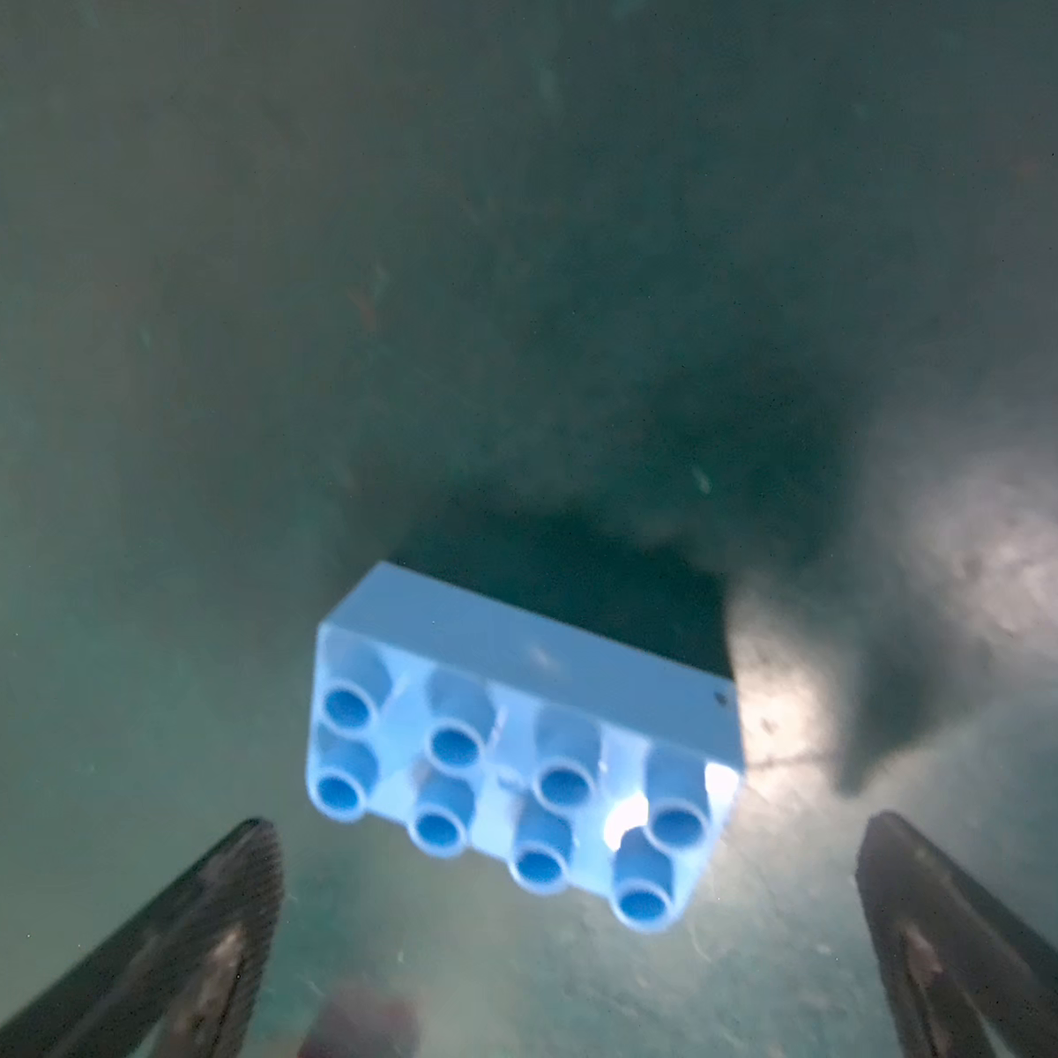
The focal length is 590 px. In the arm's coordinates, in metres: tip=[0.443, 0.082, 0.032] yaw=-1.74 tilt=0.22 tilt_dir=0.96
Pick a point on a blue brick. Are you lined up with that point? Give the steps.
Blue brick: at (553, 751)
Where the gripper would land: (554, 860)
Gap right in the picture: about 0.001 m
Gap up in the picture: about 0.024 m
Picture right, in the arm's axes = (cos(yaw), sin(yaw)) = (cos(-1.74), sin(-1.74)) = (-0.168, -0.986)
Picture up, in the arm's axes = (-sin(yaw), cos(yaw)) = (0.986, -0.168)
Move = gap right * picture right + gap up * picture up = 0.001 * (-0.168, -0.986) + 0.024 * (0.986, -0.168) = (0.023, -0.005) m
Goal = tip + move = (0.443, 0.082) + (0.023, -0.005) = (0.466, 0.077) m
Distance to move = sqrt(0.023^2 + (-0.005)^2) = 0.024 m
Lined up (within 0.02 m)? 0.024 >= 0.02, so no
